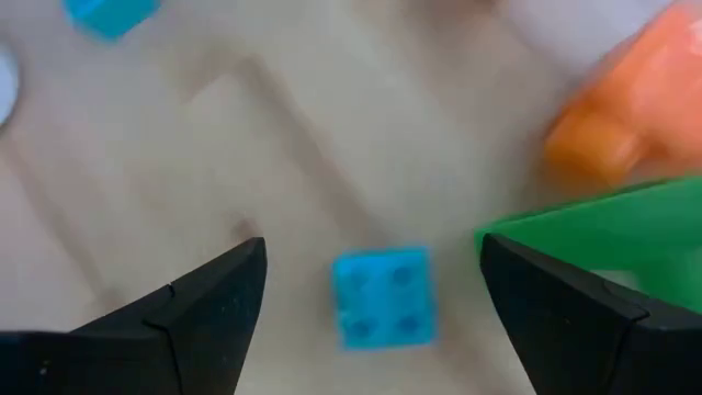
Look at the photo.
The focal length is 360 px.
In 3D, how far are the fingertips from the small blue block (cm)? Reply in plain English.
Looks like 1.2 cm.
